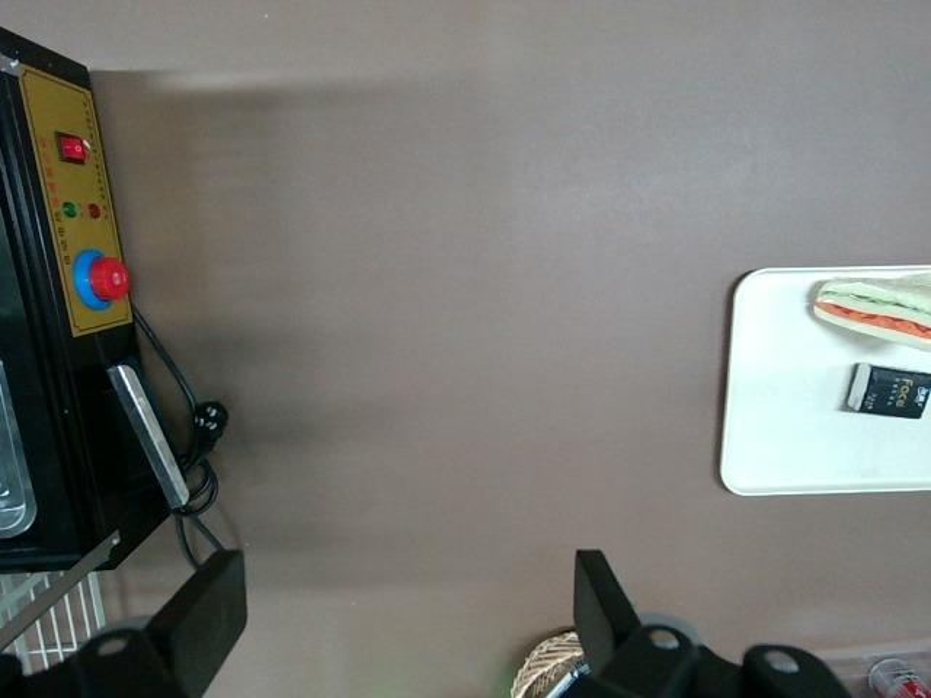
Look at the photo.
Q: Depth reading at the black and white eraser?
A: 0.570m
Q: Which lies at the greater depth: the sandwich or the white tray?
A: The white tray
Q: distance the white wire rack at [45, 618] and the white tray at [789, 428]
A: 0.840m
